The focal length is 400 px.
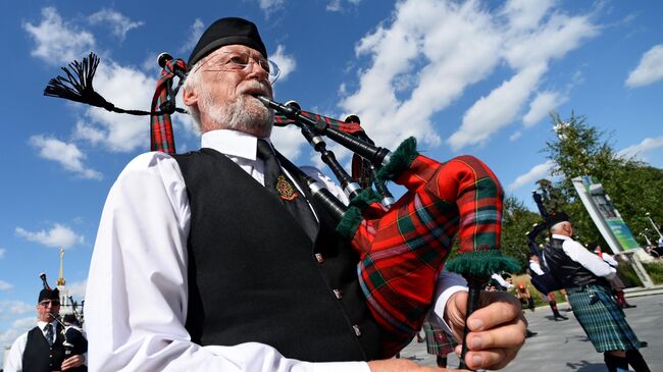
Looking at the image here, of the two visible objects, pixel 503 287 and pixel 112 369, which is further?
pixel 503 287

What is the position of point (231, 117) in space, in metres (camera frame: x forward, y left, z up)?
(1.82, 0.46, 0.31)

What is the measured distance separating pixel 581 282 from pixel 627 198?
1882cm

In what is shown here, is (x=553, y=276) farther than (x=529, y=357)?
No

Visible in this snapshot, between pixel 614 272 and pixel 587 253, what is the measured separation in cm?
38

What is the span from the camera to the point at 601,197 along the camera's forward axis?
50.2 ft

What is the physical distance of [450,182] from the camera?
3.52 ft

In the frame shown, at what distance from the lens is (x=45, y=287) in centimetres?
695

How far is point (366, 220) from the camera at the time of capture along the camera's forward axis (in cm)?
151

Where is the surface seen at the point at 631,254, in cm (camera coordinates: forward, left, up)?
(1405, -1061, -241)

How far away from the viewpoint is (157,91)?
7.92 ft

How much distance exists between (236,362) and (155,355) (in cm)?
19

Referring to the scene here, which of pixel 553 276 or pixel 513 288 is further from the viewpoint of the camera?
pixel 513 288

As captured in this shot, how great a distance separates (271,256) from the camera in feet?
4.21

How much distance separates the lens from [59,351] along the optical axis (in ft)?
20.6

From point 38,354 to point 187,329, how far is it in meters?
6.84

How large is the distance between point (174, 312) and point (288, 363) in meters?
0.36

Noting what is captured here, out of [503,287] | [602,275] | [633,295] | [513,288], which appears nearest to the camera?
[602,275]

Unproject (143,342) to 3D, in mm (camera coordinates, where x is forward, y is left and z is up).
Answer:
(974, 460, -384)

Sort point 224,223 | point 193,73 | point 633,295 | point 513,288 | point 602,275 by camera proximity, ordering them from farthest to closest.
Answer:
point 513,288
point 633,295
point 602,275
point 193,73
point 224,223

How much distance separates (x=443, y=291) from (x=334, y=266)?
0.38 meters

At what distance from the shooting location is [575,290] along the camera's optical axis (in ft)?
17.2

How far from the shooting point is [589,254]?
16.5 ft
